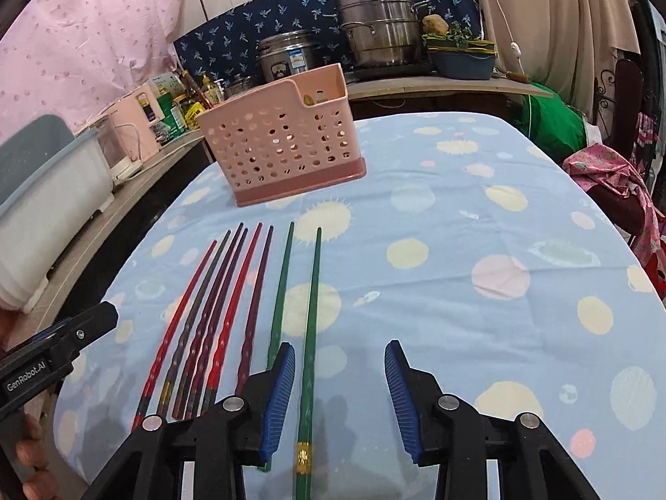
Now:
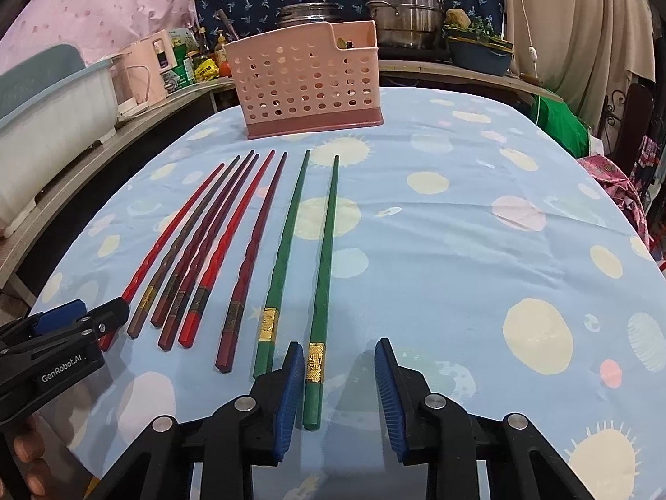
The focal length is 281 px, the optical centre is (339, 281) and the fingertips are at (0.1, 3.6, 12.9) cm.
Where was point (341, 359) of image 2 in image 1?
[324, 454]
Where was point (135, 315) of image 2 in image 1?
[158, 410]
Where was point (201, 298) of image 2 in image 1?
[210, 398]
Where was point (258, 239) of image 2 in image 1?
[251, 335]
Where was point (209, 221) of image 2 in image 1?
[208, 313]
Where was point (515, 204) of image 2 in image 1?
[496, 268]
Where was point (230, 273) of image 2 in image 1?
[230, 373]
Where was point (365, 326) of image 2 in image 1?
[346, 423]
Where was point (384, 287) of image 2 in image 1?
[361, 386]
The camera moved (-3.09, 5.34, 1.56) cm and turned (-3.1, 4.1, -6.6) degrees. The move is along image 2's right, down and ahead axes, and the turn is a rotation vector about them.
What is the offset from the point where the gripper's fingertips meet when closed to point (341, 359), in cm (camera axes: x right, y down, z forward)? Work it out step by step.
In image 1: (324, 454)
Lens distortion: too large to triangulate
Depth ≈ 13.0 cm
Right of the camera = (x − centre x) × depth ÷ focal length = (341 − 339) × 13.0 ÷ 281 = 0.1 cm
Down from the camera = (y − centre y) × depth ÷ focal length = (359 − 281) × 13.0 ÷ 281 = 3.6 cm
From the fingertips = (right, down, depth) − fingertips = (0.1, 3.6, 13.0) − (0.1, 3.6, 12.9) = (0.0, 0.0, 0.1) cm
Would the fingertips close on that exact spot? yes
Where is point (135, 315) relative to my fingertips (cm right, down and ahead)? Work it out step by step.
In image 1: (158, 410)
Lens distortion: too large to triangulate
Depth ≈ 15.5 cm
Right of the camera ≈ -14.1 cm
Down from the camera ≈ 2.3 cm
From the fingertips = (right, down, depth) − fingertips = (-14.1, 2.3, 15.5) − (0.1, 3.6, 12.9) = (-14.2, -1.3, 2.6) cm
Would the fingertips close on that exact spot? no
